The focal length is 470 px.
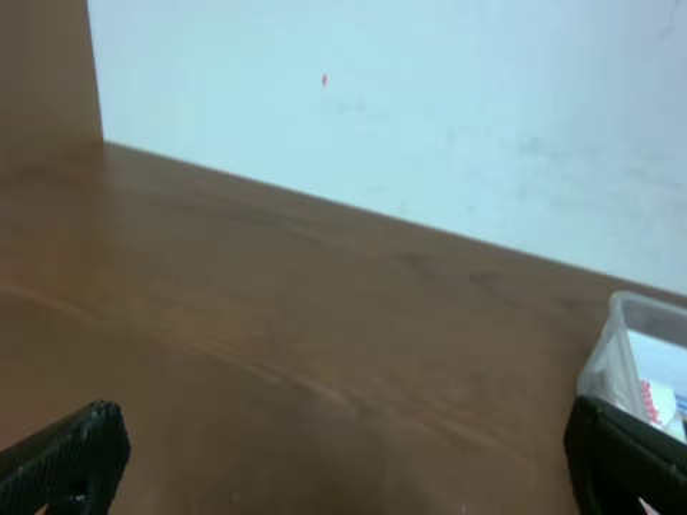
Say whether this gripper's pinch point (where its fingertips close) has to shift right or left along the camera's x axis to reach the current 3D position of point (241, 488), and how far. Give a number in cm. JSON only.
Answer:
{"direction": "left", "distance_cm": 6.7}

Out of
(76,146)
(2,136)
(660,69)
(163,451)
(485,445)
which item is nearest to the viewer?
(163,451)

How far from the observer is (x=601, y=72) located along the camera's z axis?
52.2 centimetres

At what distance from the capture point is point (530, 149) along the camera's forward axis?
583 mm

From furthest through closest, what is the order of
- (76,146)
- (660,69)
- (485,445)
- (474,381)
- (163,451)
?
(76,146), (660,69), (474,381), (485,445), (163,451)

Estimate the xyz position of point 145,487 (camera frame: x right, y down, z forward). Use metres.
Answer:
(-0.131, 0.152, 0.303)

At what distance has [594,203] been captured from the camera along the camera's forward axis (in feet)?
1.958

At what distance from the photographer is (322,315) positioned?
47.4 cm

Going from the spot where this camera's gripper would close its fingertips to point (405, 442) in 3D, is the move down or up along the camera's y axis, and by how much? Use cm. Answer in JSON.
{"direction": "down", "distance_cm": 11.2}

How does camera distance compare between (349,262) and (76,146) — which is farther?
(76,146)

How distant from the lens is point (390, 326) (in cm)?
47.6

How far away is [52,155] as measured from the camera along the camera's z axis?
654 millimetres

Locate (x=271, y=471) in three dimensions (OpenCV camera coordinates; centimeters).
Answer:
(-5.1, 15.2, 32.7)

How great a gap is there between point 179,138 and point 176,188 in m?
0.104

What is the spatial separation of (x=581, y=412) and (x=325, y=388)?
323 millimetres

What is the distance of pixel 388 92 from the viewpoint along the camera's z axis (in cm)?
59.2

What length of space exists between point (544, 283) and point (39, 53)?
71.3 cm

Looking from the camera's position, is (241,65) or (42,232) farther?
(241,65)

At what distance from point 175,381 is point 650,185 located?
579mm

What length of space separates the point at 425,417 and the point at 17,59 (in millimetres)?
630

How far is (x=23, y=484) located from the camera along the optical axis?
0.215ft

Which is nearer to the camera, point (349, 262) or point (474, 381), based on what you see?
point (474, 381)

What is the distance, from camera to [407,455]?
355 mm

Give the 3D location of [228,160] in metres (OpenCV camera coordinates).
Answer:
(-0.175, -0.146, 0.702)

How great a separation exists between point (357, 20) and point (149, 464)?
51.4 cm

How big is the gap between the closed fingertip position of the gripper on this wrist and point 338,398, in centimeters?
30.7

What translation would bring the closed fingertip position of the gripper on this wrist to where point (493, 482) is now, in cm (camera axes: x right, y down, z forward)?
(11.4, 13.5, 25.2)
